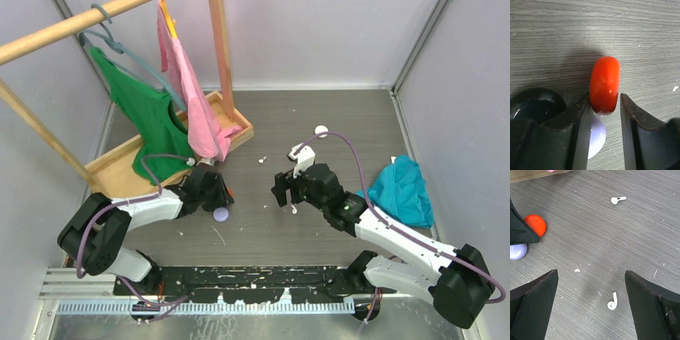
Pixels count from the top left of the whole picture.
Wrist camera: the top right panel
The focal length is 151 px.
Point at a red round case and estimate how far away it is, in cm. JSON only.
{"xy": [605, 79], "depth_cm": 10.9}
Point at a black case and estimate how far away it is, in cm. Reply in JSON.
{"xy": [533, 104], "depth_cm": 10.8}
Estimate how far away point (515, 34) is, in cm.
10.5
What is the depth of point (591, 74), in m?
0.14
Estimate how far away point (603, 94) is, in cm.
11.0
